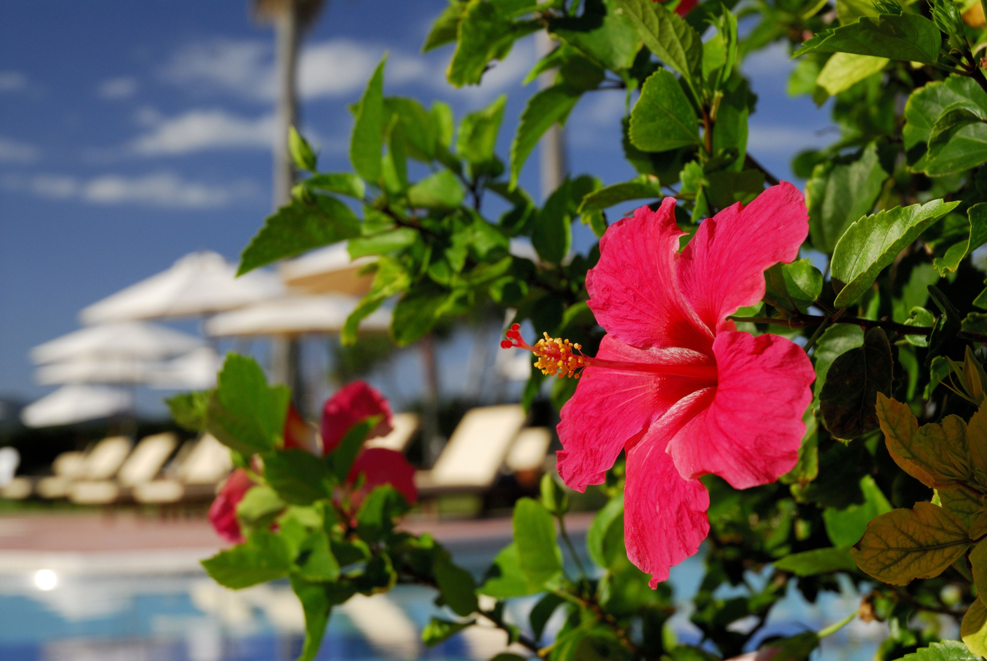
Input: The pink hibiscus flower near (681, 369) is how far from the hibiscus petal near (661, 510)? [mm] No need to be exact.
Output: about 48 millimetres
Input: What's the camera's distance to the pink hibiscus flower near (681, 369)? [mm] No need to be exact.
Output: about 422 millimetres
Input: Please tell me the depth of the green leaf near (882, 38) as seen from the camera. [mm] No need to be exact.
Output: about 422 millimetres
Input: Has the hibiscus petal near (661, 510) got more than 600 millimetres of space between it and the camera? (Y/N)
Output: N
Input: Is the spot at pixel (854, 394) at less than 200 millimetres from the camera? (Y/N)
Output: N
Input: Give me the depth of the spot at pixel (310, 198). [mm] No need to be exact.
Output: about 462 millimetres
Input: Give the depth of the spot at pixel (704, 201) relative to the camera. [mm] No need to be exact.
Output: about 437 millimetres
